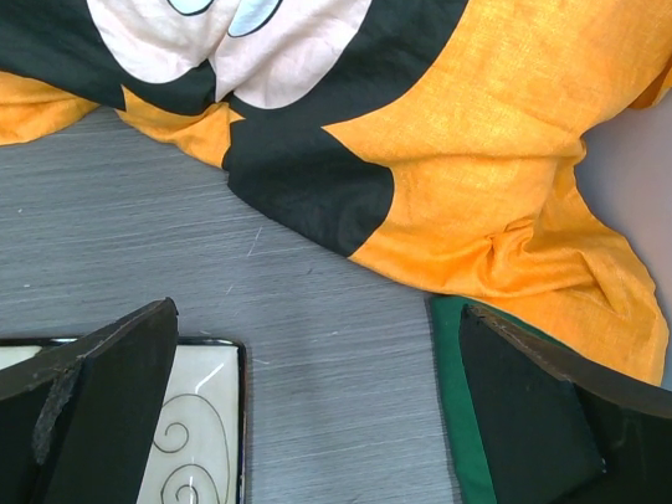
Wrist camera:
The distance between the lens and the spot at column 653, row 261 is 0.371 metres.
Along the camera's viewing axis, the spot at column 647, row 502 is 0.064 metres out.
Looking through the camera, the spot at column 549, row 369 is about 0.091 metres away.
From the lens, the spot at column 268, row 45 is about 0.320 metres away.
